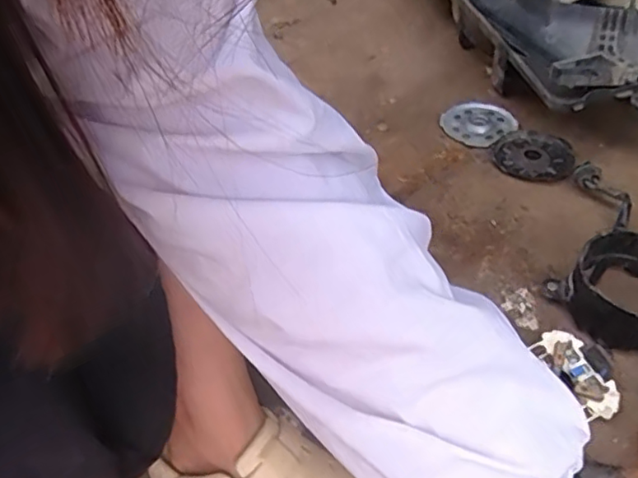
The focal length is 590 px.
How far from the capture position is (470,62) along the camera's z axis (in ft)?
3.778

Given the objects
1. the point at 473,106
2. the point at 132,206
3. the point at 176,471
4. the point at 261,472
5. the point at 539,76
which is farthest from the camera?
the point at 473,106

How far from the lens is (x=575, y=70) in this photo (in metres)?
0.782

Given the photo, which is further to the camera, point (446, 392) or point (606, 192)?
point (606, 192)

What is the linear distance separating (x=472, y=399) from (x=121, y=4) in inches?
7.01

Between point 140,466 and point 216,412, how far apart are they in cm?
7.7

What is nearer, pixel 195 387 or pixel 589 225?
pixel 195 387

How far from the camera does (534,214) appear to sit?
2.448ft

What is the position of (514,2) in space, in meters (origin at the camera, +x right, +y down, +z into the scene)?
(0.304, -0.369, 0.932)

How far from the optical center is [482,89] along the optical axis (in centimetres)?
110.8

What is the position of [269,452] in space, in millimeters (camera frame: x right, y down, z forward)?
(-37, 160, 439)

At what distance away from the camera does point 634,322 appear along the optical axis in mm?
555

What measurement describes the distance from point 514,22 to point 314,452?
29.10 inches

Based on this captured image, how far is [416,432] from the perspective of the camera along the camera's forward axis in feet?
0.724

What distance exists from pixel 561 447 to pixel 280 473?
26.2 centimetres

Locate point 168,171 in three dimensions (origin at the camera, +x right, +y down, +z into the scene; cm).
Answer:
(-5.0, -2.2, 19.5)

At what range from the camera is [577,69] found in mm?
780

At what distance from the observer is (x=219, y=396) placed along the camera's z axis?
44.4 cm

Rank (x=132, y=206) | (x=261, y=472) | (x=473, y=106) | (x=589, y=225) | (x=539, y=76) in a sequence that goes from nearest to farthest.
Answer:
1. (x=132, y=206)
2. (x=261, y=472)
3. (x=589, y=225)
4. (x=539, y=76)
5. (x=473, y=106)

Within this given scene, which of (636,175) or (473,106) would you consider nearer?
(636,175)

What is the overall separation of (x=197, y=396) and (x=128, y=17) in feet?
1.076

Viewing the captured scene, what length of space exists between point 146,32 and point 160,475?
42.2cm

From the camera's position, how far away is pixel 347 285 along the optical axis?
206 mm
